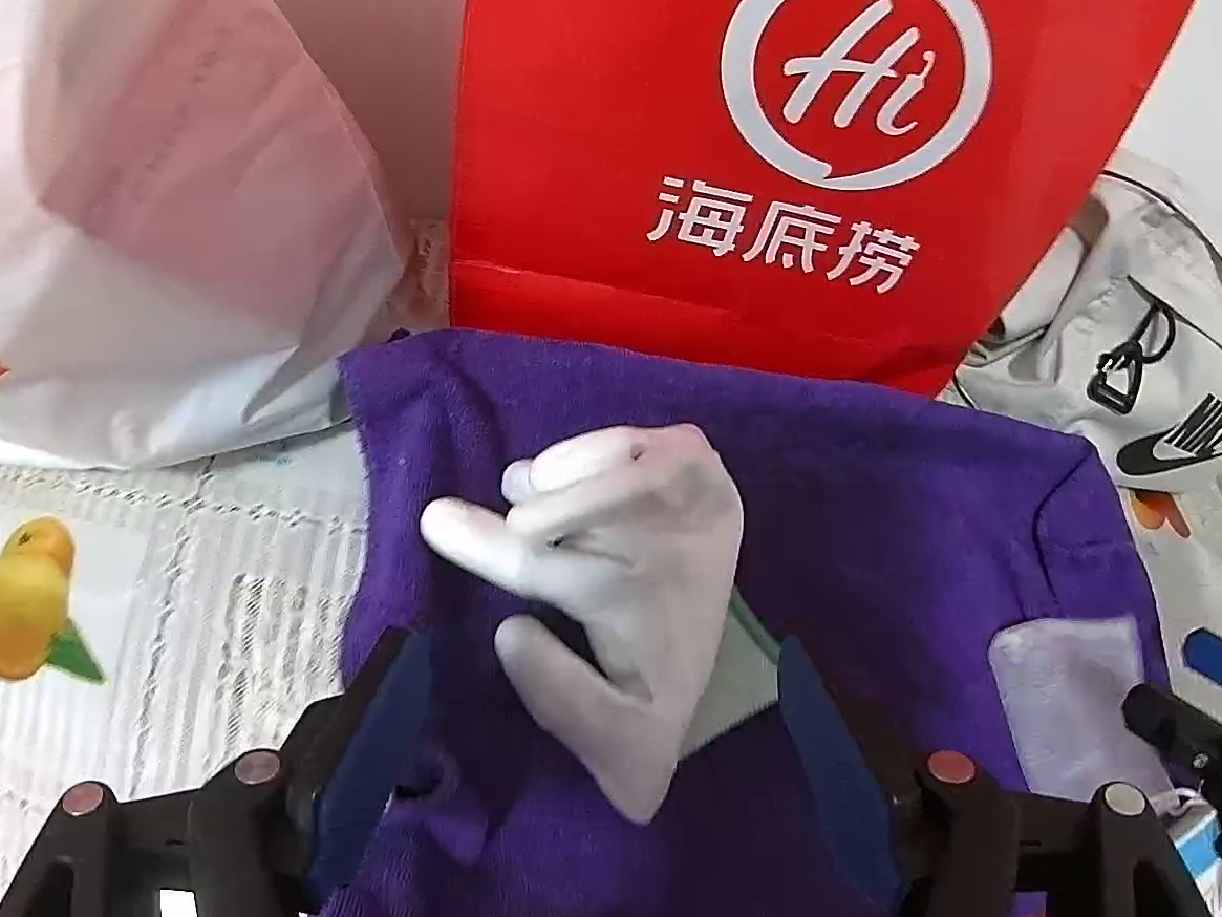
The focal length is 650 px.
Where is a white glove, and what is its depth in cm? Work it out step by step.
Location: (622, 528)
Edges: (510, 679), (740, 539)
Span in pixels = √((740 − 510)² + (679 − 539)²) = 269 px
True span ≈ 7.7 cm
Distance = focal length × true span / span in pixels = 650 × 7.7 / 269 = 18.6 cm
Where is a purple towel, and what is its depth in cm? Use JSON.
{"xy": [907, 528], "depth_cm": 25.6}
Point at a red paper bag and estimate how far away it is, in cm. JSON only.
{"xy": [814, 30], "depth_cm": 13.9}
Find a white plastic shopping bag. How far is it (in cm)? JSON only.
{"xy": [91, 210], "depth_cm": 9.3}
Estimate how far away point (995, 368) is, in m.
0.295
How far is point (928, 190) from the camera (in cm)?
18.0
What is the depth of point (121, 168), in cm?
9.6
